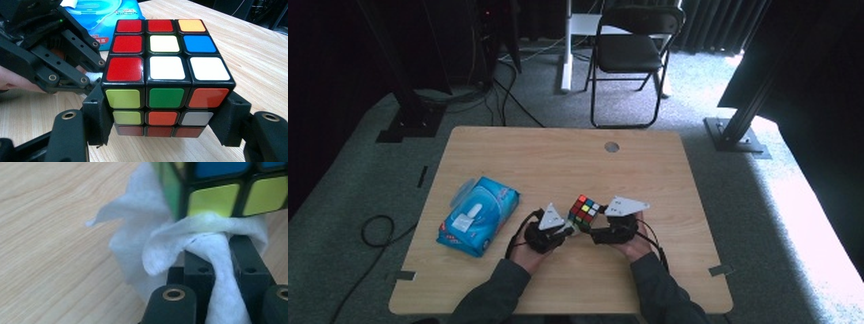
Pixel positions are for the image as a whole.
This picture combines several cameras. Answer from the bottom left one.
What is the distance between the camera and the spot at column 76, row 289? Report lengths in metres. The distance between the lens and the spot at column 76, row 289 is 0.162 metres.
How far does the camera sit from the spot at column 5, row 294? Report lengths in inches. The range from the camera to the spot at column 5, row 294 is 6.5 inches.
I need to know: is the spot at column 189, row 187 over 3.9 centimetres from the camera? yes
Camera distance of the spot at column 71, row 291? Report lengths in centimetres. From where the picture was taken, the spot at column 71, row 291 is about 16.2 centimetres away.
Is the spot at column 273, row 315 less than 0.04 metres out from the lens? no
